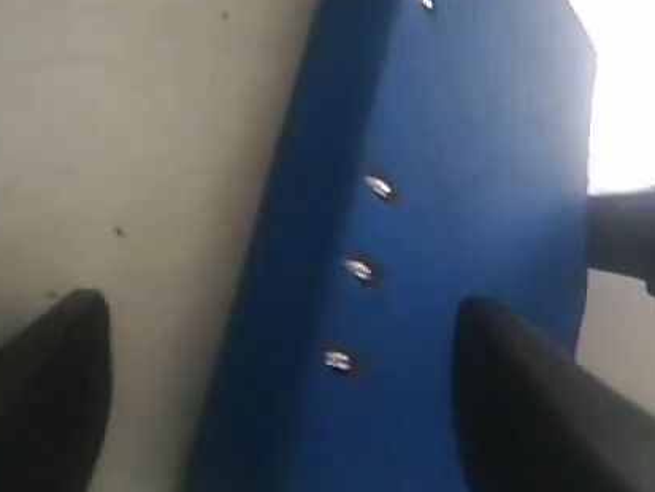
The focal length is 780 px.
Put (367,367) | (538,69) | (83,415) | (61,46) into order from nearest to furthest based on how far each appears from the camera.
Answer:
1. (83,415)
2. (61,46)
3. (367,367)
4. (538,69)

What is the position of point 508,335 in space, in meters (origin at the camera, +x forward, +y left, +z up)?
(0.109, -0.025, -0.012)

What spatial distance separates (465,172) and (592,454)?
0.124 m

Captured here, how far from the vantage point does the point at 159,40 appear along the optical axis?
5.85 inches

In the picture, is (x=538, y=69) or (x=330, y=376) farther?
(x=538, y=69)

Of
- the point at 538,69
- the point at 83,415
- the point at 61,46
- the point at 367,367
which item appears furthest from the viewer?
the point at 538,69

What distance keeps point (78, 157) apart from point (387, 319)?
73 millimetres

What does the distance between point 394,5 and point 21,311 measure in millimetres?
104

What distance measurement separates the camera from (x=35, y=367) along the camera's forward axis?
3.60 inches

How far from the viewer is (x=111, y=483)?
14.0 centimetres

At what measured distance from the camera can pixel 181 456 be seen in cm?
15.2

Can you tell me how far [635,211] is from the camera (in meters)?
0.266

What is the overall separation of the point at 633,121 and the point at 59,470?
32.7 centimetres

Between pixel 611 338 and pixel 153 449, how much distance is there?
0.247 meters

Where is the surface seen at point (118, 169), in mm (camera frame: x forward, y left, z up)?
(141, 38, 14)

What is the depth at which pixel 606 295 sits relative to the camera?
1.105 ft

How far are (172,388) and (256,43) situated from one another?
75mm

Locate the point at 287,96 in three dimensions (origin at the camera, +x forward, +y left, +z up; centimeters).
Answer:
(17.8, 0.9, 3.5)

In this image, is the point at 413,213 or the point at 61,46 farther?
the point at 413,213

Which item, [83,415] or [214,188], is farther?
[214,188]

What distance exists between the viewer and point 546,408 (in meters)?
0.093

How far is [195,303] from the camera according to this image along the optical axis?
0.509 ft

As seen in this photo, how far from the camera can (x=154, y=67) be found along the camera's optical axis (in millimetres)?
148
